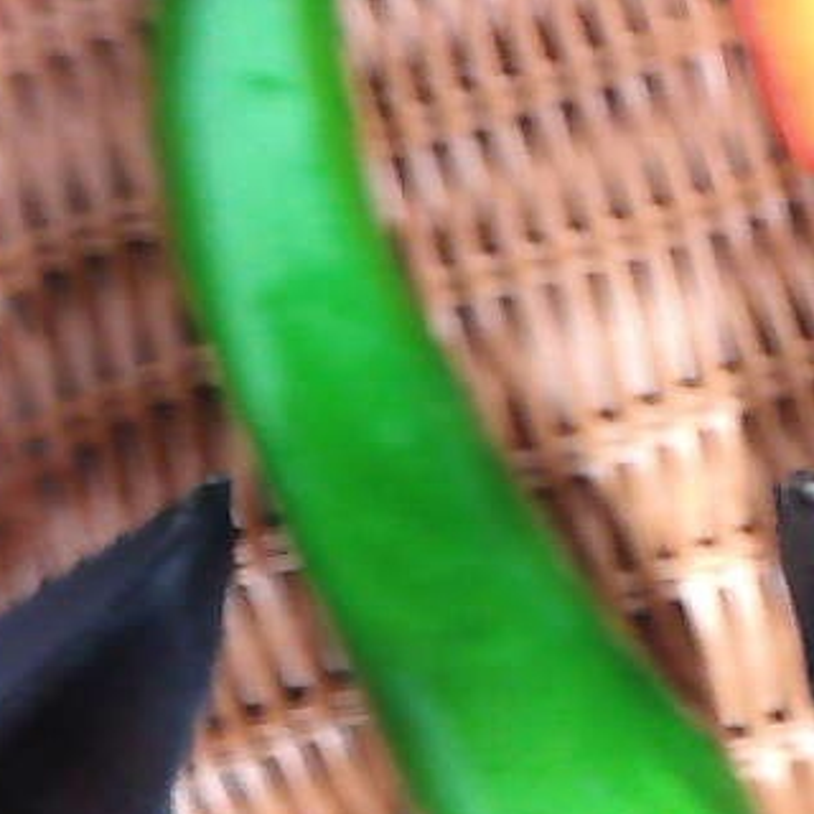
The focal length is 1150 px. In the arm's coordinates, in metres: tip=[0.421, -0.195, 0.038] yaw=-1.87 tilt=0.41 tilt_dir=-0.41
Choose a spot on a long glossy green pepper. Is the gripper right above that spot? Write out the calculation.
Long glossy green pepper: at (347, 431)
Where the gripper would land: (509, 515)
Offset right in the picture ≈ -0.017 m
Offset up in the picture ≈ 0.011 m
Picture right, in the arm's axes = (cos(yaw), sin(yaw)) = (cos(-1.87), sin(-1.87)) = (-0.295, -0.956)
Picture up, in the arm's axes = (-sin(yaw), cos(yaw)) = (0.956, -0.295)
Move = offset right * picture right + offset up * picture up = -0.017 * (-0.295, -0.956) + 0.011 * (0.956, -0.295) = (0.016, 0.013) m
Goal = tip + move = (0.421, -0.195) + (0.016, 0.013) = (0.437, -0.182) m
Distance to move = sqrt(0.016^2 + 0.013^2) = 0.021 m
Lined up (within 0.02 m)? 0.021 >= 0.02, so no
